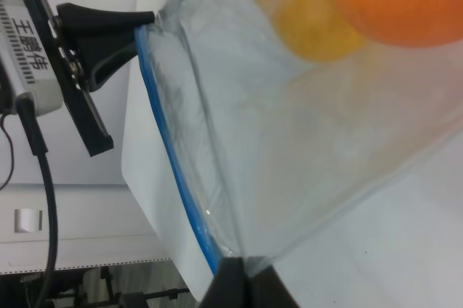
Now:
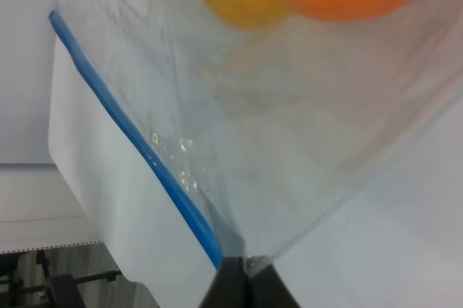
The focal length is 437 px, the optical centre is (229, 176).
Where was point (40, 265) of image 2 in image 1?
[104, 280]
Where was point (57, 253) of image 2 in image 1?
[120, 269]
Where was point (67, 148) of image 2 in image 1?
[139, 170]
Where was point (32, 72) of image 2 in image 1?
[107, 98]
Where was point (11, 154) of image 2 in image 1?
[86, 175]
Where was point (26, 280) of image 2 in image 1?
[90, 294]
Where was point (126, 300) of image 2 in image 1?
out of view
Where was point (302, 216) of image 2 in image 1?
[387, 245]
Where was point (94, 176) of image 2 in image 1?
[165, 197]
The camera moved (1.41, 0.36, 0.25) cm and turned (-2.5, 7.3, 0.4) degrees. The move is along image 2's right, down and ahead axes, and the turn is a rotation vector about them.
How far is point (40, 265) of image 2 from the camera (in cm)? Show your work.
Same point in image 1: (104, 280)
Lens distortion: small
Corrected for the turn = (104, 280) rotated by (2.5, -7.3, -0.4) degrees = (43, 265)
Shift in x = 43 - 40 = 3 px, too small to triangulate
Depth ~ 280.7 cm
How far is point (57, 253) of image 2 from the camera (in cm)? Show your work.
Same point in image 1: (120, 269)
Lens distortion: small
Corrected for the turn = (120, 269) rotated by (2.5, -7.3, -0.4) degrees = (60, 254)
Shift in x = 60 - 57 = 3 px, too small to triangulate
Depth ~ 260.8 cm
